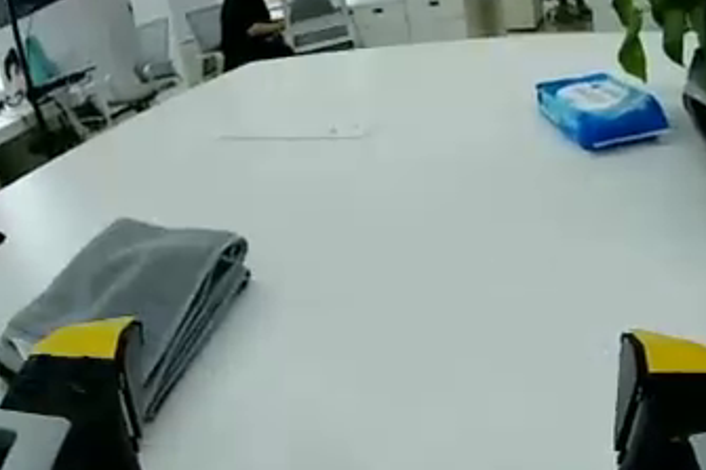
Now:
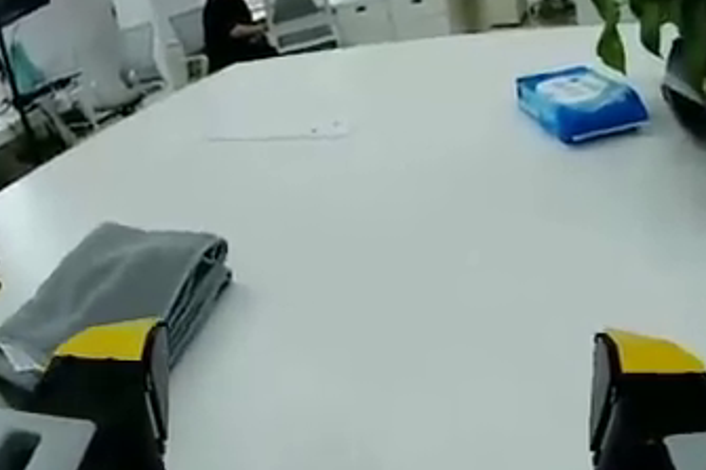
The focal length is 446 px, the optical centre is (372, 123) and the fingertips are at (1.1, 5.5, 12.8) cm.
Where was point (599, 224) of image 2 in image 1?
[620, 231]
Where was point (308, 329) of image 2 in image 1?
[328, 329]
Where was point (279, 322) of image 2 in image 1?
[295, 320]
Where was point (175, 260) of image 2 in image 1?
[194, 258]
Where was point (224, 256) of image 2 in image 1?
[243, 255]
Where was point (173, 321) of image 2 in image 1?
[192, 318]
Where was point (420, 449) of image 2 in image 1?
[439, 450]
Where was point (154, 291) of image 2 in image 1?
[172, 289]
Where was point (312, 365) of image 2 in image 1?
[332, 365]
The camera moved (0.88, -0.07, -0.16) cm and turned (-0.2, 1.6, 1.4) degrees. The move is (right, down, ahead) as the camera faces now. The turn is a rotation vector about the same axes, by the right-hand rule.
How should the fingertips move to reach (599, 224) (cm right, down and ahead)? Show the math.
Match in image 1: (620, 231)
Lens distortion: too large to triangulate
Depth by eye ≈ 30.4 cm
Right of the camera ≈ 17.3 cm
Down from the camera ≈ 7.7 cm
From the fingertips = (right, down, depth) - fingertips = (17.3, 7.7, 30.4) - (1.1, 5.5, 12.8) = (16.2, 2.2, 17.6) cm
Between the fingers? no
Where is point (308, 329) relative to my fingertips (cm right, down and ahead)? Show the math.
Match in image 1: (328, 329)
Lens distortion: too large to triangulate
Depth by eye ≈ 26.9 cm
Right of the camera ≈ -4.2 cm
Down from the camera ≈ 13.6 cm
From the fingertips = (right, down, depth) - fingertips = (-4.2, 13.6, 26.9) - (1.1, 5.5, 12.8) = (-5.3, 8.1, 14.1) cm
Between the fingers? no
